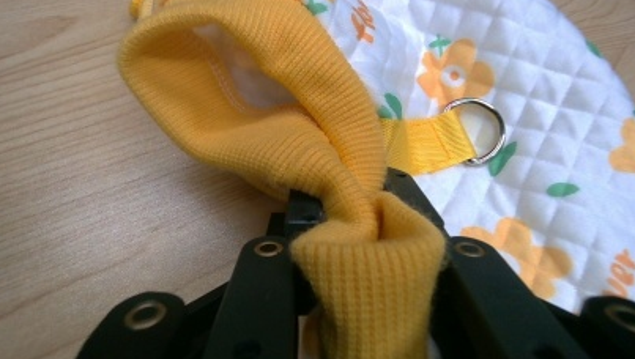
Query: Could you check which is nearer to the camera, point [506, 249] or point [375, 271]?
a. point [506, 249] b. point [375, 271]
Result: b. point [375, 271]
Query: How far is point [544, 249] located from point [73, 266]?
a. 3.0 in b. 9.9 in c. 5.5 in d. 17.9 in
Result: c. 5.5 in
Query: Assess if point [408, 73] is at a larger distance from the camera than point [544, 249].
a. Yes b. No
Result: a. Yes
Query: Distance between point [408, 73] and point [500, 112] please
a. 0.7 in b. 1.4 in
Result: b. 1.4 in
